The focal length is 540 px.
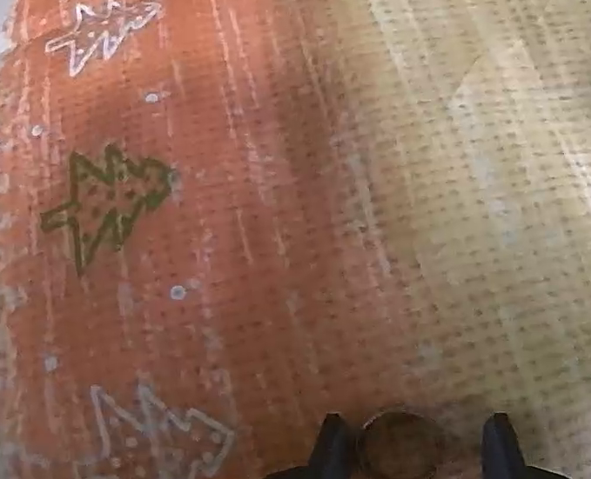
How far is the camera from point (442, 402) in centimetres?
11.8

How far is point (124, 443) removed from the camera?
12.2 centimetres

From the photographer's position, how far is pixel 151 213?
0.142 m

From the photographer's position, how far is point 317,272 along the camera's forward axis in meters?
0.132

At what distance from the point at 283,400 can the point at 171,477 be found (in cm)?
3.4

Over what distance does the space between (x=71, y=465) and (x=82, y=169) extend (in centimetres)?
8.2

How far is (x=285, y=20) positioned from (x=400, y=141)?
57mm

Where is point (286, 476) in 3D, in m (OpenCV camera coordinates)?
(-0.003, 0.044, 0.094)

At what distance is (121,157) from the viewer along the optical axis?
150 mm

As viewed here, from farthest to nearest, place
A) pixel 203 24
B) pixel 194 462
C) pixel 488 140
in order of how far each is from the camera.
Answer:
pixel 203 24 > pixel 488 140 > pixel 194 462

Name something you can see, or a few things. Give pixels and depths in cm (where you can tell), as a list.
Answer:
- colourful striped cloth (319, 77): 15.1 cm
- small metal ring (399, 449)

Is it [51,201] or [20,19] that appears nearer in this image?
[51,201]

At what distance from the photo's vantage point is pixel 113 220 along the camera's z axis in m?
0.143

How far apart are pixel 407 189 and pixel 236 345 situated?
0.193 feet

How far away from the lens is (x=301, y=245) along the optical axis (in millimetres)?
135

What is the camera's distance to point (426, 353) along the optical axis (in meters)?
0.123

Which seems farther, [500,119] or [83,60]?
[83,60]

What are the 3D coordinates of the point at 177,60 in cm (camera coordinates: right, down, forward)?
(-3.9, -5.6, 16.0)
